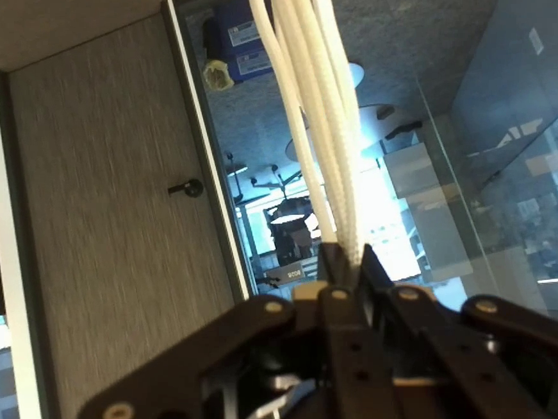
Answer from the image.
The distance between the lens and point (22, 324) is 2.118 meters.
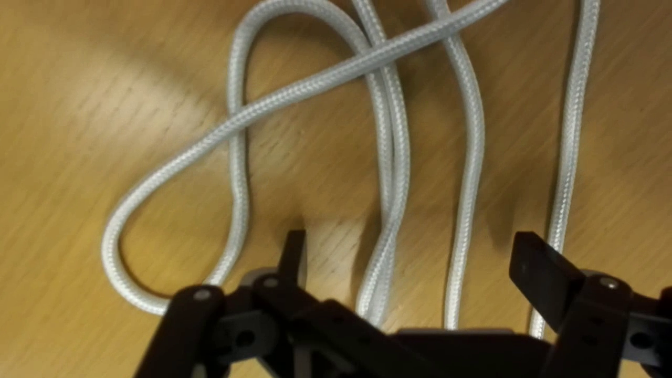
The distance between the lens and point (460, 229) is 0.160 meters.
